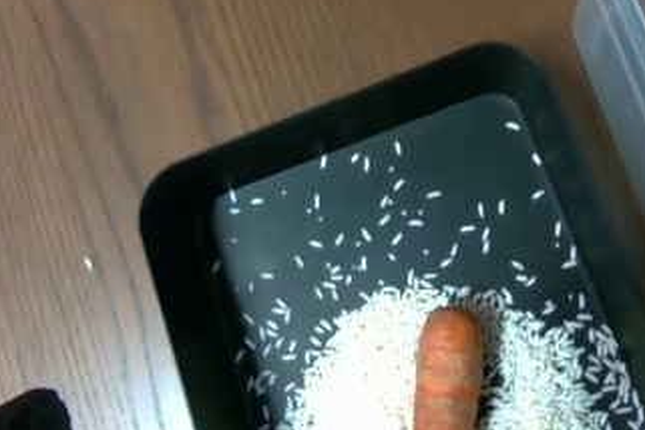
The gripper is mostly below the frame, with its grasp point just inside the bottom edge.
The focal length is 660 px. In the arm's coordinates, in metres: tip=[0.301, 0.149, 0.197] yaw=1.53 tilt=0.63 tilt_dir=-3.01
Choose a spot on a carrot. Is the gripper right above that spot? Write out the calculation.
Carrot: at (451, 352)
Where the gripper would land: (423, 344)
Error right in the image: about 0.011 m
Error up in the image: about -0.003 m
Image right, in the arm's axes = (cos(yaw), sin(yaw)) = (cos(1.53), sin(1.53)) = (0.041, 0.999)
Image up, in the arm's axes = (-sin(yaw), cos(yaw)) = (-0.999, 0.041)
Move = error right * image right + error up * image up = 0.011 * (0.041, 0.999) + (-0.003) * (-0.999, 0.041) = (0.003, 0.011) m
Goal = tip + move = (0.301, 0.149) + (0.003, 0.011) = (0.304, 0.160) m
Distance to move = sqrt(0.003^2 + 0.011^2) = 0.011 m
Lined up (within 0.02 m)? 0.011 < 0.02, so yes
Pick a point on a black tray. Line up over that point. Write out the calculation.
Black tray: at (469, 113)
Where the gripper would land: (423, 344)
Error right in the image: about 0.021 m
Error up in the image: about 0.106 m
Image right, in the arm's axes = (cos(yaw), sin(yaw)) = (cos(1.53), sin(1.53)) = (0.041, 0.999)
Image up, in the arm's axes = (-sin(yaw), cos(yaw)) = (-0.999, 0.041)
Move = error right * image right + error up * image up = 0.021 * (0.041, 0.999) + 0.106 * (-0.999, 0.041) = (-0.105, 0.025) m
Goal = tip + move = (0.301, 0.149) + (-0.105, 0.025) = (0.196, 0.174) m
Distance to move = sqrt((-0.105)^2 + 0.025^2) = 0.108 m
Lined up already (within 0.02 m)? 0.108 >= 0.02, so no
